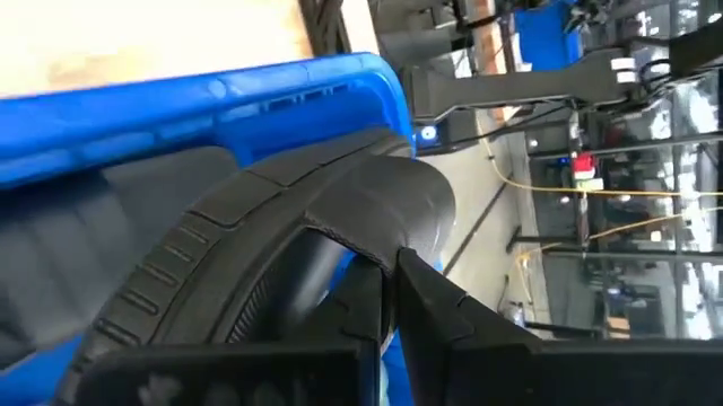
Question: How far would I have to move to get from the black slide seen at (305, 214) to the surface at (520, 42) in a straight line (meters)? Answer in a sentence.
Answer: The actual distance between the black slide seen at (305, 214) and the surface at (520, 42) is close to 1.7 metres.

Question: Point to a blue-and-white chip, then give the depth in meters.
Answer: This image doesn't seem to have a blue-and-white chip in it.

